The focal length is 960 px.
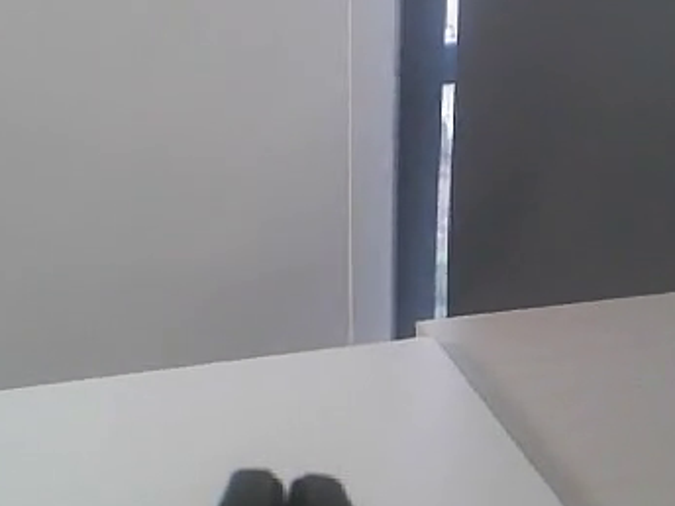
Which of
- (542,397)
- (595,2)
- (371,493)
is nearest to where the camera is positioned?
(371,493)

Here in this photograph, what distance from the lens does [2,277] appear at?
90.1cm

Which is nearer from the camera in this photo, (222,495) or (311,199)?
(222,495)

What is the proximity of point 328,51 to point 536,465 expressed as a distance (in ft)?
1.39

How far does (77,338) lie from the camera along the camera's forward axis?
36.71 inches

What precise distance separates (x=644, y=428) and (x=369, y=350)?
0.23 metres

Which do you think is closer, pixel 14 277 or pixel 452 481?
pixel 452 481

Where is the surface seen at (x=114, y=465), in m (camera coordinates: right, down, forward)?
(-0.157, 0.150, 0.669)

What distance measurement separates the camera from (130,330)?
0.94 meters

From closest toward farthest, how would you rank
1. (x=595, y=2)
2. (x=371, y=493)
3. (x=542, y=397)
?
(x=371, y=493)
(x=542, y=397)
(x=595, y=2)

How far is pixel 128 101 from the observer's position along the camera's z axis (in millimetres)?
867

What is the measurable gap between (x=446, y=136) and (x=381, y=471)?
1.243 ft

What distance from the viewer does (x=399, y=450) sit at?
0.67 metres

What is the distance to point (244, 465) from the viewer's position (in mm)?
660

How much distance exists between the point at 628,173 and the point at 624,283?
114 mm

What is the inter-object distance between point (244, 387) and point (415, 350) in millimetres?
147

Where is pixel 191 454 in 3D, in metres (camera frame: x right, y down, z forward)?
(-0.104, 0.143, 0.677)

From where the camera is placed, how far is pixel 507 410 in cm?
72.4

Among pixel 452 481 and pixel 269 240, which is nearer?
pixel 452 481

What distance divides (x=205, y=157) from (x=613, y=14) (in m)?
0.39

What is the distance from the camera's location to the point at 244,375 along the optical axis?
785mm

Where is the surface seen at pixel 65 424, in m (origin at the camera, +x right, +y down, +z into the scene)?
(-0.208, 0.132, 0.729)

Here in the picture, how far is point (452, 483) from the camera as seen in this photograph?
626 mm
